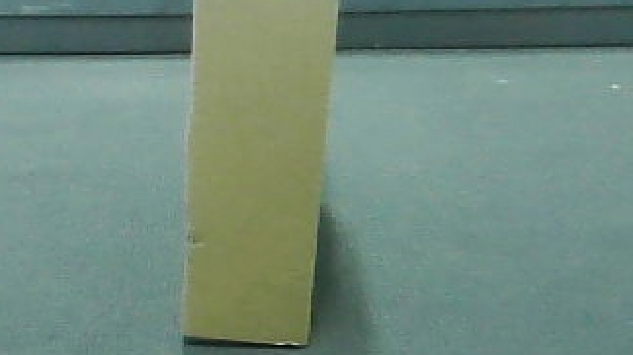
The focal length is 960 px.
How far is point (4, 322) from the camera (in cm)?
45.6
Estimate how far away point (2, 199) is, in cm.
64.0
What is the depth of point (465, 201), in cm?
60.7
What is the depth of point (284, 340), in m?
0.405
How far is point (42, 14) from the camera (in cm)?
106.0
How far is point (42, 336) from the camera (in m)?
0.437
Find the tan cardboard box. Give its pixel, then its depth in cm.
(264, 10), 35.4 cm
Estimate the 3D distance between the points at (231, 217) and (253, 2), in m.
0.083
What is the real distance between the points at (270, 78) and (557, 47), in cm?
80.9
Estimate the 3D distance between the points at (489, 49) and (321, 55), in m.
0.764
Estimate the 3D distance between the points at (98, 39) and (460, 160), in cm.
52.5
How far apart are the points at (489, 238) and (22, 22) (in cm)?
70.2
